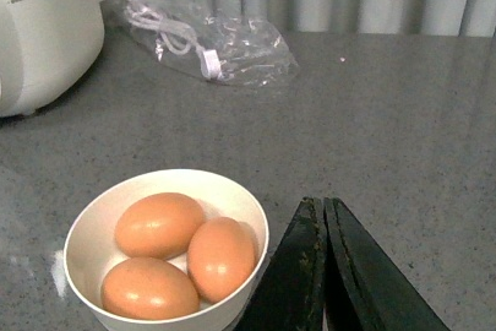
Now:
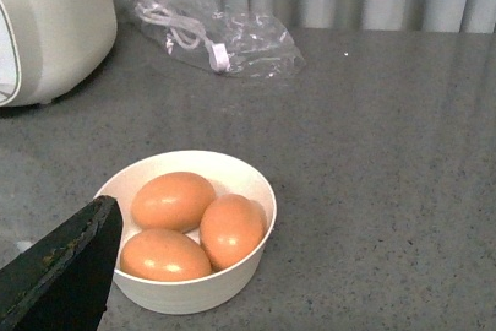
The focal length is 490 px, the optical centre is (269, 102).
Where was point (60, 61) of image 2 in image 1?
[42, 71]
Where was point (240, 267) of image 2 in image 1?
[229, 302]
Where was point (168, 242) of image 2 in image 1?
[152, 273]
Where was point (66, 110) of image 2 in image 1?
[50, 122]
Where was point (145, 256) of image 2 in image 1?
[127, 289]
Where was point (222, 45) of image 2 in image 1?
[213, 52]
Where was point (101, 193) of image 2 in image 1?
[81, 217]
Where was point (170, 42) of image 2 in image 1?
[160, 48]
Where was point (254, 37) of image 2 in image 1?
[246, 43]
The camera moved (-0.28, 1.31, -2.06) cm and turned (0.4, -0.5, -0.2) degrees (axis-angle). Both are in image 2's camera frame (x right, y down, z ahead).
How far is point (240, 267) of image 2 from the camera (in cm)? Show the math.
Match in image 1: (229, 302)
Lens distortion: small
With the camera's turn undone = (229, 302) rotated by (-0.4, 0.5, 0.2) degrees = (232, 306)
Disparity in y = 306 - 267 = 39 px
Pixels from centre = 306 - 102 = 204 px
Depth = (focal length * move down - pixels from centre * move ahead) / disparity = (490 * 1.31 - 204 * (-2.06)) / 39 = (641.9 - (-420.24)) / 39 = 1062.14 / 39 = 27.2 cm
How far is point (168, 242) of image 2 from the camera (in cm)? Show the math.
Match in image 1: (152, 273)
Lens distortion: small
With the camera's turn undone = (152, 273) rotated by (-0.4, 0.5, 0.2) degrees = (156, 276)
Disparity in y = 276 - 242 = 34 px
Pixels from centre = 276 - 102 = 174 px
Depth = (focal length * move down - pixels from centre * move ahead) / disparity = (490 * 1.31 - 174 * (-2.06)) / 34 = (641.9 - (-358.44)) / 34 = 1000.34 / 34 = 29.4 cm
